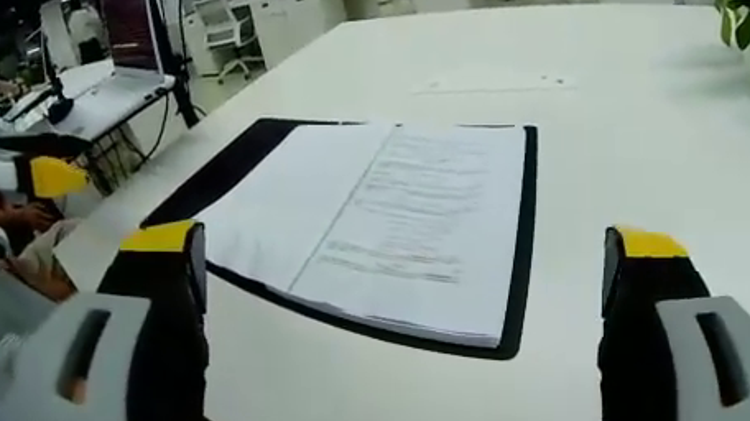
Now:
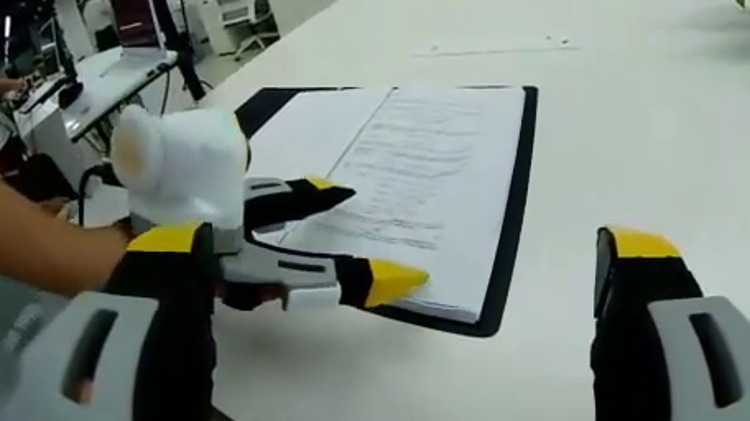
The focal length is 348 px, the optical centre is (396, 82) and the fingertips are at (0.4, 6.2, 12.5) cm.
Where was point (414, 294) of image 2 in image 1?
[437, 324]
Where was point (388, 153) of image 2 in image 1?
[399, 191]
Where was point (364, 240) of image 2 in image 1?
[383, 276]
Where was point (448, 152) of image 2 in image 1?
[457, 190]
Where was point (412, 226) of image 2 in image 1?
[430, 261]
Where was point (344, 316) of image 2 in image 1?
[366, 347]
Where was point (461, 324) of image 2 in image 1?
[482, 349]
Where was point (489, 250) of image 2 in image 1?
[504, 282]
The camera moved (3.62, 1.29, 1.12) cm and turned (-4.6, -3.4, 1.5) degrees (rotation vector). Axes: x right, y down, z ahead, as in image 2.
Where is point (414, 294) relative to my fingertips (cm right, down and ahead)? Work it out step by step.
Same point in image 1: (437, 324)
Lens distortion: too large to triangulate
Estimated depth ≈ 21.2 cm
Right of the camera ≈ 1.3 cm
Down from the camera ≈ 14.8 cm
Offset = (right, down, depth) − fingertips = (1.3, 14.8, 21.2) − (0.4, 6.2, 12.5) = (0.9, 8.6, 8.7) cm
Between the fingers? no
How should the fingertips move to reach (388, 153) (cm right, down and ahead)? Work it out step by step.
Same point in image 1: (399, 191)
Lens distortion: small
Corrected for the turn = (399, 191) rotated by (4.6, 3.4, -1.5) degrees = (422, 161)
Disparity in x = 422 − 388 = 34 px
Pixels from centre = 422 − 396 = 26 px
Depth = (focal length × move right − pixels from centre × move ahead) / disparity = (348 × 3.62 − 26 × 1.12) / 34 = (1259.76 − 29.12) / 34 = 1230.64 / 34 = 36.2 cm
Right of the camera = (x − centre x) × depth / focal length = (388 − 396) × 36.2 / 348 = -0.8 cm
Down from the camera = (y − centre y) × depth / focal length = (153 − 82) × 36.2 / 348 = 7.4 cm
Offset = (right, down, depth) − fingertips = (-0.8, 7.4, 36.2) − (0.4, 6.2, 12.5) = (-1.2, 1.2, 23.7) cm
Between the fingers? no
